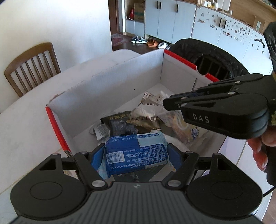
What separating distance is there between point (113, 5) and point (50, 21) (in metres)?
2.271

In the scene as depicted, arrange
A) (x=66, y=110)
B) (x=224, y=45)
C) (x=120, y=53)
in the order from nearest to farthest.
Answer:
1. (x=66, y=110)
2. (x=120, y=53)
3. (x=224, y=45)

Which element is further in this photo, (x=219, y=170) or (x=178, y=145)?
(x=178, y=145)

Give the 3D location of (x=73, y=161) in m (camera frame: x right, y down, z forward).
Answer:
(-0.048, 0.036, 0.084)

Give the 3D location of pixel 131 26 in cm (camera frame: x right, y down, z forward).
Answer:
(-11.3, -192.3, 233.2)

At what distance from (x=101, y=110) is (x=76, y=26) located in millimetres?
975

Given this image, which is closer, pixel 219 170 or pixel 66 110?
pixel 219 170

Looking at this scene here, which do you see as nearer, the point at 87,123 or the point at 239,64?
the point at 87,123

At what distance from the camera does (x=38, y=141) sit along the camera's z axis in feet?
0.790

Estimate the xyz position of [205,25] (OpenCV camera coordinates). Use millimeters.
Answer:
(933, -1204, 1255)

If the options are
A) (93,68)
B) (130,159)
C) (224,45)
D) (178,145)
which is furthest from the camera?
(224,45)

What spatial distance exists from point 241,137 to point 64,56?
1.196m

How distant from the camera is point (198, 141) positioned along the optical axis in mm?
177

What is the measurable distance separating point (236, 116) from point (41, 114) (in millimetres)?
401

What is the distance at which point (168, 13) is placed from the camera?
1.533 m

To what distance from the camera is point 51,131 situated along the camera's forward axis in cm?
26.0

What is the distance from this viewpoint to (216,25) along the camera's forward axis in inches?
44.54

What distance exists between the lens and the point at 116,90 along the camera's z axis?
0.260m

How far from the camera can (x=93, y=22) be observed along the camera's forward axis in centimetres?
85.7

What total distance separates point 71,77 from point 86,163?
0.389m

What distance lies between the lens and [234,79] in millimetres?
129

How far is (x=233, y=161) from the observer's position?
0.710ft

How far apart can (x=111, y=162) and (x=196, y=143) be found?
5.03 inches
